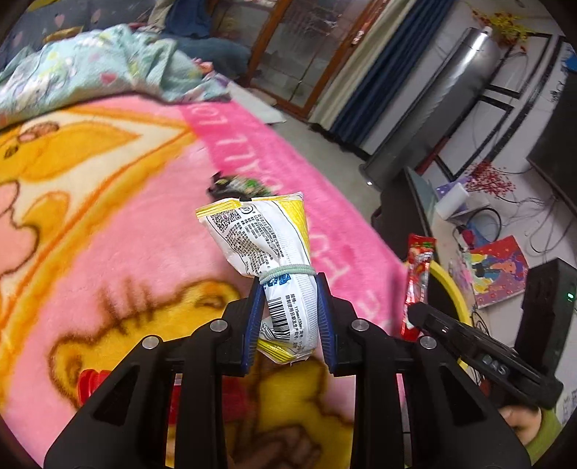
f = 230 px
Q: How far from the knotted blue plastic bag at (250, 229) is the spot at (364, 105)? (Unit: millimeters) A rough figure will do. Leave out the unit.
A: not found
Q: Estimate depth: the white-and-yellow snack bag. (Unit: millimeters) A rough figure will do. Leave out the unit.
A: 111
